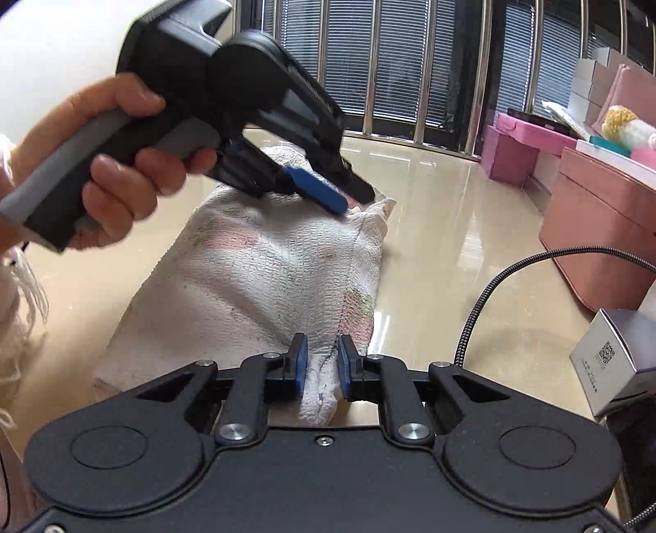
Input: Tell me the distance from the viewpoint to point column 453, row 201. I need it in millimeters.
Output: 396
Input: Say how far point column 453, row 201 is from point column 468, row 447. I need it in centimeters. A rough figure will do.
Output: 40
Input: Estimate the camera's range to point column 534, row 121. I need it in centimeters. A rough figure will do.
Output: 39
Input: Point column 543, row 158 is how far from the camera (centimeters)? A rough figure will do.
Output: 42
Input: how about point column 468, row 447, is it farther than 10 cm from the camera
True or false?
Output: False
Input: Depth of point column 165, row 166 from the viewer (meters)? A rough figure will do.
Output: 0.13
